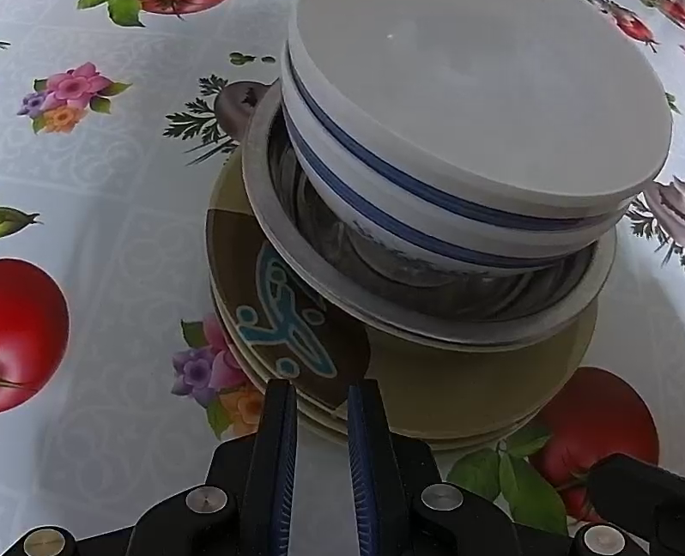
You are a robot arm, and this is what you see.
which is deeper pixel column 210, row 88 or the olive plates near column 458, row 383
Pixel column 210, row 88

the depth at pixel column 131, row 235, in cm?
20.5 cm

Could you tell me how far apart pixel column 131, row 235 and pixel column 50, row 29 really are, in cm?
17.8 cm

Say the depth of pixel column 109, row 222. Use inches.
8.1 in

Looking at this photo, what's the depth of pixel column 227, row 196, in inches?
7.2 in

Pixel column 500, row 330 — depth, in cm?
14.1 cm

